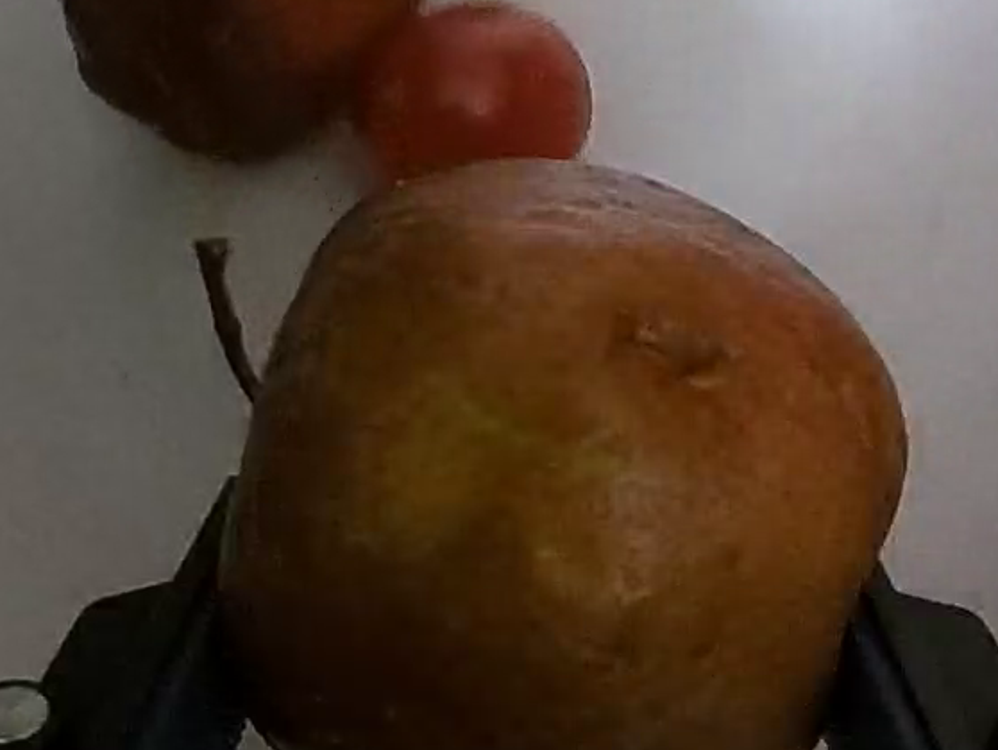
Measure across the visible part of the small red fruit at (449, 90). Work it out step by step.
Physical span ≈ 3.8 cm
Edge pixels: (358, 103), (586, 72)
Span in the image = √((586 − 358)² + (103 − 72)²) = 230 px
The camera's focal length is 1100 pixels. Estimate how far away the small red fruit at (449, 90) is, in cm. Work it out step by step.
Distance from the camera = focal length × physical span ÷ span in the image = 1100 × 3.8 ÷ 230 = 18.2 cm
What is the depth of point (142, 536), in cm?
18.1
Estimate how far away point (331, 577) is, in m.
0.08
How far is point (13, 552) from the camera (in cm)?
18.0
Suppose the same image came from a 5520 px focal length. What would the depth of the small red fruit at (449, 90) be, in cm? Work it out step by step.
Distance from the camera = focal length × physical span ÷ span in the image = 5520 × 3.8 ÷ 230 = 91.2 cm
